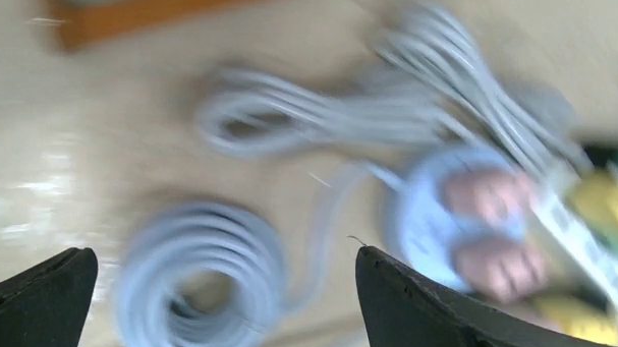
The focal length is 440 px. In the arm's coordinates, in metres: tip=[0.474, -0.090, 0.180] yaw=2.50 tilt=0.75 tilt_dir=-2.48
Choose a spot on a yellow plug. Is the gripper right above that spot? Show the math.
Yellow plug: at (583, 322)
Where the gripper would land: (178, 192)
Offset right in the image ≈ 0.293 m
Offset up in the image ≈ -0.097 m
Image right, in the arm's axes = (cos(yaw), sin(yaw)) = (cos(2.50), sin(2.50)) = (-0.801, 0.598)
Image up, in the arm's axes = (-sin(yaw), cos(yaw)) = (-0.598, -0.801)
Move = offset right * image right + offset up * image up = 0.293 * (-0.801, 0.598) + (-0.097) * (-0.598, -0.801) = (-0.177, 0.253) m
New position = tip + move = (0.474, -0.090) + (-0.177, 0.253) = (0.297, 0.163) m
Distance to move = sqrt((-0.177)^2 + 0.253^2) = 0.309 m
Lined up (within 0.02 m)? 0.309 >= 0.02, so no
